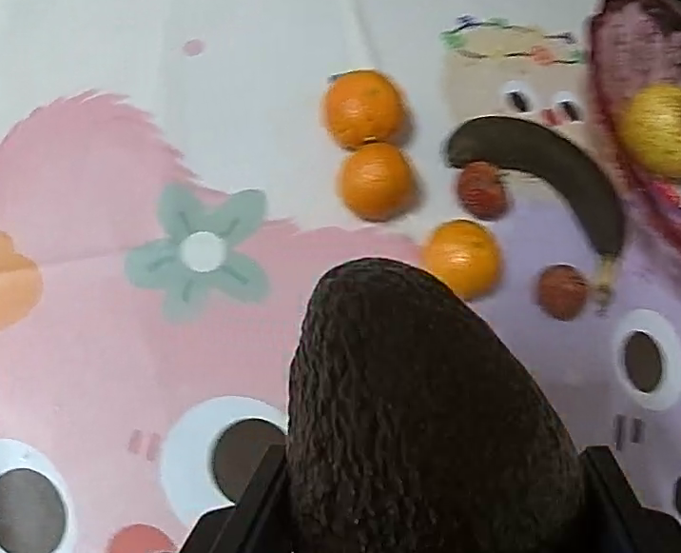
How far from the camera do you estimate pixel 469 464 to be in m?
0.079

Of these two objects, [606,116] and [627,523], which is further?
[606,116]

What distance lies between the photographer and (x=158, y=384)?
25.6 cm

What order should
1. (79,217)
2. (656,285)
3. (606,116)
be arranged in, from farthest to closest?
(656,285), (606,116), (79,217)

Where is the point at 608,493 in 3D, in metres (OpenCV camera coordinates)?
(0.045, 0.037, 0.088)

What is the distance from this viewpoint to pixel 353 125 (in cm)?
30.0

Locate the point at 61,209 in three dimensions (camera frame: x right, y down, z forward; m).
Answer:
(-0.141, -0.034, 0.270)

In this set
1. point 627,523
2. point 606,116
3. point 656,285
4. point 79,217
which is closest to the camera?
point 627,523

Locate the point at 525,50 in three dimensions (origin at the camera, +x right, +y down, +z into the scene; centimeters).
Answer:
(13.2, -17.0, 39.8)

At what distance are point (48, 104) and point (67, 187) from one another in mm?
56

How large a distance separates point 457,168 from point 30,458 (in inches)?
10.95

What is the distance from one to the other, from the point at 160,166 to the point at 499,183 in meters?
0.183

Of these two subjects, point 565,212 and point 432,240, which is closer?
point 432,240

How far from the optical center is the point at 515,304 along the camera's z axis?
320 millimetres

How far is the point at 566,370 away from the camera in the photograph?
315 mm

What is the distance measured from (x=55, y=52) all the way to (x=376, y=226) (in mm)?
216

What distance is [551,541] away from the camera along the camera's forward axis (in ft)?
0.262

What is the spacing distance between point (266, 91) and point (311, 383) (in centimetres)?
26.5

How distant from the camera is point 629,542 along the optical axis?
75 mm

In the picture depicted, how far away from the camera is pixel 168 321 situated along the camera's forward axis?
267 millimetres

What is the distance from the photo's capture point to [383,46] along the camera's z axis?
36.0 cm

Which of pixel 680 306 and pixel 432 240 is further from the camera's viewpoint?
pixel 680 306

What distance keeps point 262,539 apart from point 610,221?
31.4 centimetres
